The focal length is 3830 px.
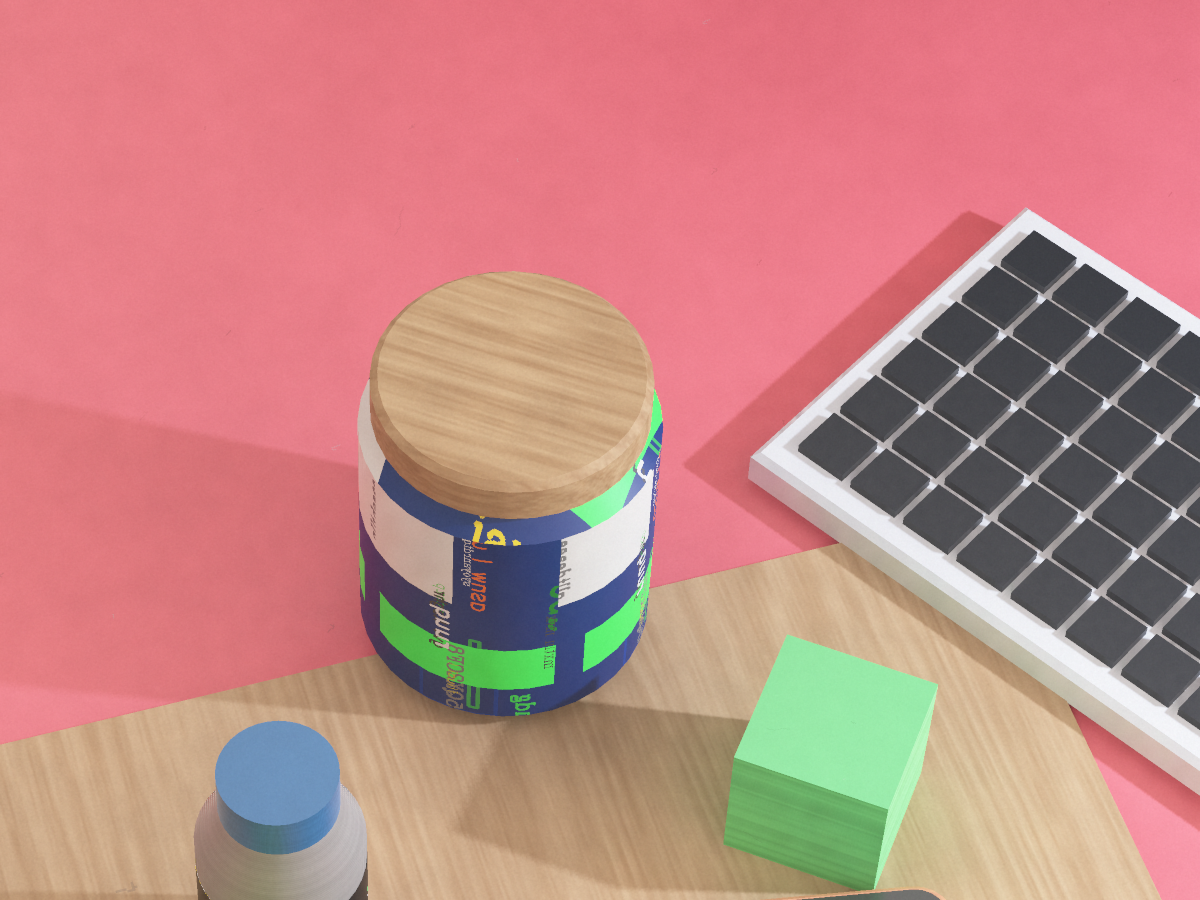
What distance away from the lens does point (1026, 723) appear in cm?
104.9

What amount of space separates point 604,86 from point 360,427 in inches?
9.20

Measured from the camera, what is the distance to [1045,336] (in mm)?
1116

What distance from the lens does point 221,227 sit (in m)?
1.151

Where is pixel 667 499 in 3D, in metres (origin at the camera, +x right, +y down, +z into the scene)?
(0.019, 0.014, 1.095)

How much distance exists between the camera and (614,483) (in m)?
0.980

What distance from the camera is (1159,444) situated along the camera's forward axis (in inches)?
43.18

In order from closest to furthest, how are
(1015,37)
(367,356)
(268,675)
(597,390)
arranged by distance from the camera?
(597,390), (268,675), (367,356), (1015,37)

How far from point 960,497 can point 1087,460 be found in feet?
0.127

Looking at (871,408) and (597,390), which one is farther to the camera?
(871,408)

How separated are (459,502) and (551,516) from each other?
0.024 m

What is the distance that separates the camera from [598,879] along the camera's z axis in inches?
39.88

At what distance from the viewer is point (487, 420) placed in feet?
3.198

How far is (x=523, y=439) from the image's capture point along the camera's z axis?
0.971m

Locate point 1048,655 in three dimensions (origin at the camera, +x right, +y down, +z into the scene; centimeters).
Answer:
(12.3, 5.6, 105.0)

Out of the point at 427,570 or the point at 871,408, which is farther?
the point at 871,408

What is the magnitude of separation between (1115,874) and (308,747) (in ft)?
0.761
